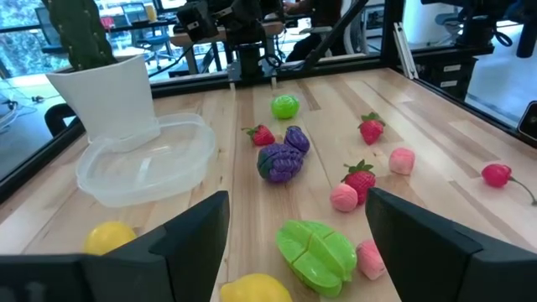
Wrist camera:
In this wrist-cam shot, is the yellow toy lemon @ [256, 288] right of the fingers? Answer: nope
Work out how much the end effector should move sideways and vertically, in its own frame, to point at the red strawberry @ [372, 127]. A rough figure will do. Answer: 14 centimeters right, 5 centimeters down
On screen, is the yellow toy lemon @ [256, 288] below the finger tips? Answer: yep
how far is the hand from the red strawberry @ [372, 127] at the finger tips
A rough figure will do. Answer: 33 centimeters
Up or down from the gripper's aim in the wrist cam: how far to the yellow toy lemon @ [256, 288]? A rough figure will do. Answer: 10 centimeters down
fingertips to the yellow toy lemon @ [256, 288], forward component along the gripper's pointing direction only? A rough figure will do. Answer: 5 centimeters
